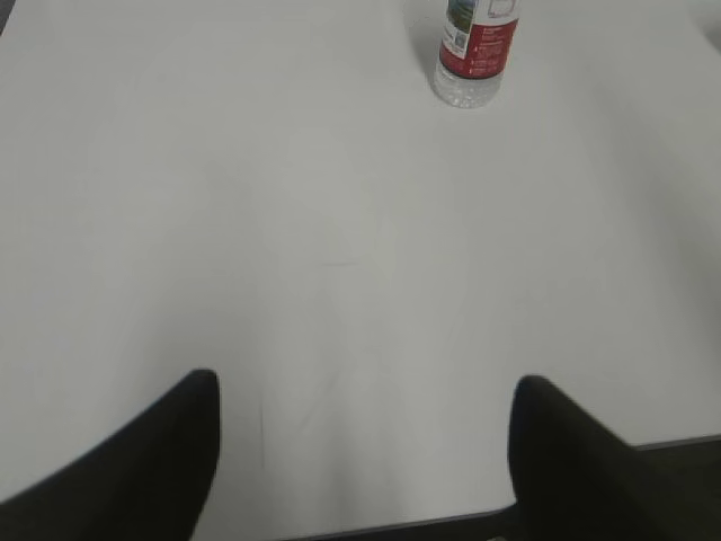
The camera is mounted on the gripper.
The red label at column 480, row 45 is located 404 millimeters from the end effector's fingertips.
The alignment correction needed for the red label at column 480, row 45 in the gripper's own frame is 94 millimeters to the right and 67 millimeters up.
